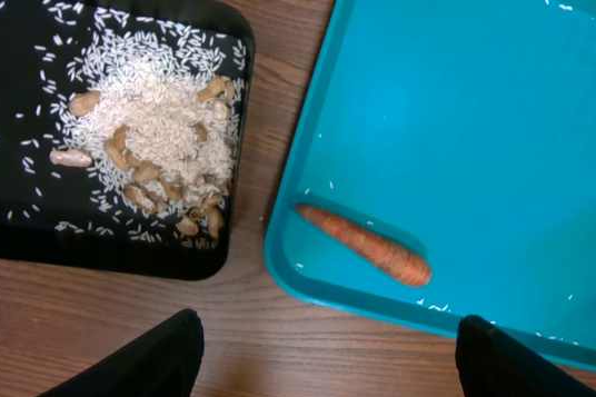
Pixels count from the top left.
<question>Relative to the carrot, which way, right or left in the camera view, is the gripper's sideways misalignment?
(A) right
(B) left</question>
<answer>(B)</answer>
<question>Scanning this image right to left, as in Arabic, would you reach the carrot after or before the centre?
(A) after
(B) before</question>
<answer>(B)</answer>
